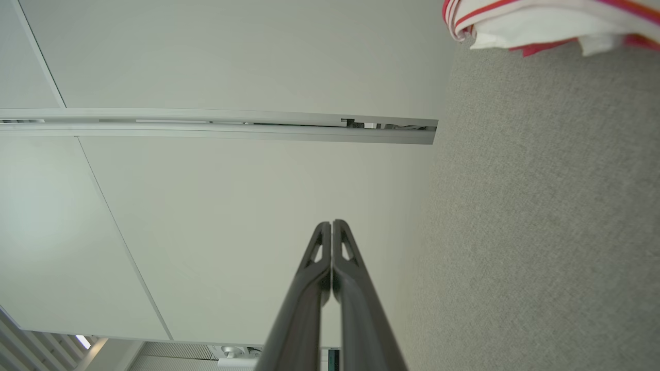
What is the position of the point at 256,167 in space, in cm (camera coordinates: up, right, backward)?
(10.1, -21.1, -72.0)

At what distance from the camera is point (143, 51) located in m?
0.59

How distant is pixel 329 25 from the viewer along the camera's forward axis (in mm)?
561

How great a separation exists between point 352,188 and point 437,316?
0.46 m

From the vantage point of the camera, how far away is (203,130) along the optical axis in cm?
67.3

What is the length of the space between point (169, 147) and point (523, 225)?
79.9cm

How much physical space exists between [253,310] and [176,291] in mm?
293

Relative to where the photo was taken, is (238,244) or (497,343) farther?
(238,244)

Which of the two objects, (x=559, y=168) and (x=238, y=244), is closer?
(x=559, y=168)

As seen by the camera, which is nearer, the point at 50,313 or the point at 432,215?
the point at 432,215

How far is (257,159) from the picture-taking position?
2.329 feet

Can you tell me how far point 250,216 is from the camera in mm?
788

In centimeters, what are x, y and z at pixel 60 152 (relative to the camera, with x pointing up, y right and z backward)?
(14.7, -78.9, -70.7)

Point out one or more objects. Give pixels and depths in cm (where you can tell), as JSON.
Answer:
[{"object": "rail", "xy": [216, 127], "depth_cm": 66.8}, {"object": "table", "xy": [542, 206], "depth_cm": 16.7}, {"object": "garment", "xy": [542, 23]}]

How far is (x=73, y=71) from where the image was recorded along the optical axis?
0.61 metres

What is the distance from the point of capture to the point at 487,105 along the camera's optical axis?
9.26 inches

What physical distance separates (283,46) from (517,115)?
0.55 meters

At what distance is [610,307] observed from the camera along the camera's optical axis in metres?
0.12
